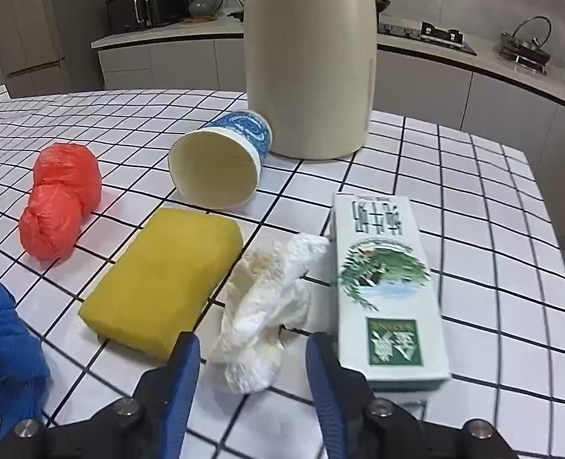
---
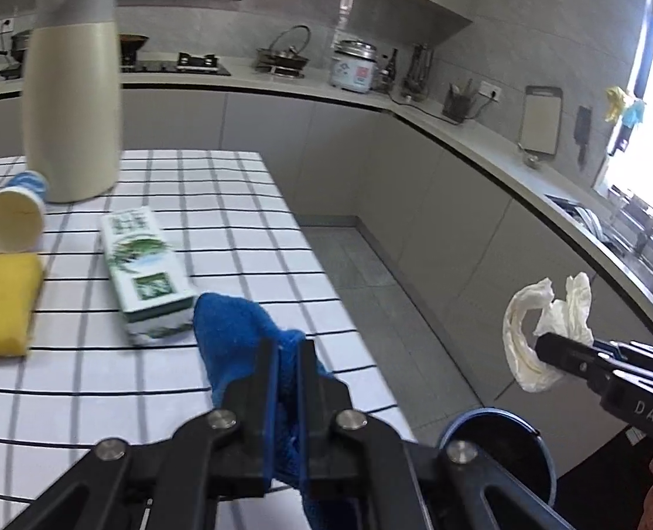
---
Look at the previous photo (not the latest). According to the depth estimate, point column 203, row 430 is 14.3 cm from the camera.
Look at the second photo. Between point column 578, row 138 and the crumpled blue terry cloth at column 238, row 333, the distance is 186.1 cm.
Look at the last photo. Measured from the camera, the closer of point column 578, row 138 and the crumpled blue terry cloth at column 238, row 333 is the crumpled blue terry cloth at column 238, row 333.
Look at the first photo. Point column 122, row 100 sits 49.3 cm from the camera.
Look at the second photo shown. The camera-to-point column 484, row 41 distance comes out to 171.1 cm.
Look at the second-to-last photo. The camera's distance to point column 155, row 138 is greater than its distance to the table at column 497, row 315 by 18.7 cm.
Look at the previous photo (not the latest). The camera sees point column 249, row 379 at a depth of 13.3 cm.
